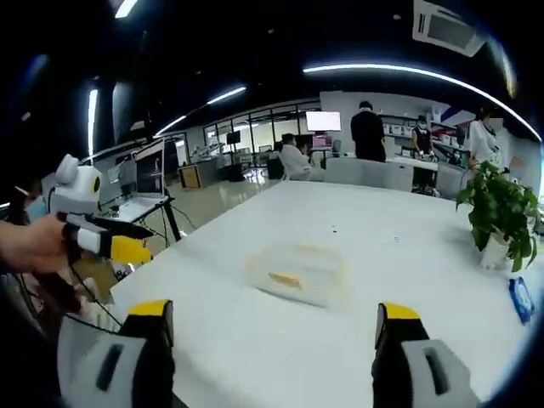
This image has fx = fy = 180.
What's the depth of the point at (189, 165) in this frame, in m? 4.562
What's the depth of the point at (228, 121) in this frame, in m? 5.305
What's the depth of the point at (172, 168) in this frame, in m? 5.415
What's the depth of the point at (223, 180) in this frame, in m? 5.126
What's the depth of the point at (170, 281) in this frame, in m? 0.407
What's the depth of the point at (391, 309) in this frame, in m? 0.073
